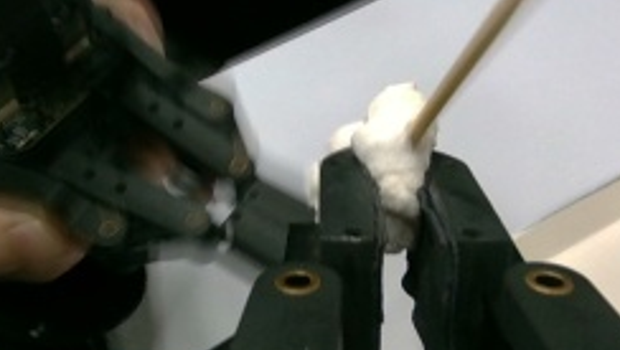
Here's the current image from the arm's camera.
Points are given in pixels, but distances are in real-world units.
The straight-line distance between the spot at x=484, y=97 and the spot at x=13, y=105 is 27.3 centimetres.
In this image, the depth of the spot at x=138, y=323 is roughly 31.3 centimetres.
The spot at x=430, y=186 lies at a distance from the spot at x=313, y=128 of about 30.1 centimetres.
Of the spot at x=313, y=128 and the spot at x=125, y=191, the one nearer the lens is the spot at x=125, y=191.
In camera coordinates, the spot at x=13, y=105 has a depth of 15.3 centimetres.
